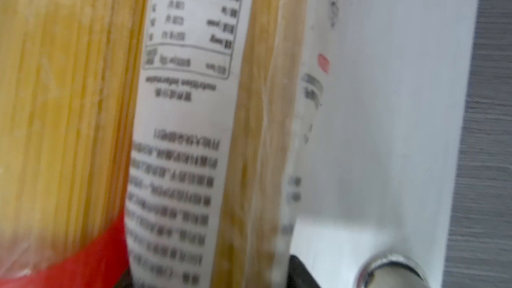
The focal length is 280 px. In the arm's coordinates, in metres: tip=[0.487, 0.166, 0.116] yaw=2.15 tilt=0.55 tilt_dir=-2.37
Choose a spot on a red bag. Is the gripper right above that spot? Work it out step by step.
Red bag: at (45, 97)
Where the gripper would land: (214, 268)
Error right in the picture ≈ -0.059 m
Error up in the picture ≈ 0.056 m
Picture right, in the arm's axes = (cos(yaw), sin(yaw)) = (cos(2.15), sin(2.15)) = (-0.547, 0.837)
Picture up, in the arm's axes = (-sin(yaw), cos(yaw)) = (-0.837, -0.547)
Move = error right × picture right + error up × picture up = -0.059 × (-0.547, 0.837) + 0.056 × (-0.837, -0.547) = (-0.015, -0.080) m
Goal = tip + move = (0.487, 0.166) + (-0.015, -0.080) = (0.472, 0.086) m
Length of the move = √((-0.015)² + (-0.080)²) = 0.081 m
Lined up (within 0.02 m)? 0.081 ≥ 0.02, so no
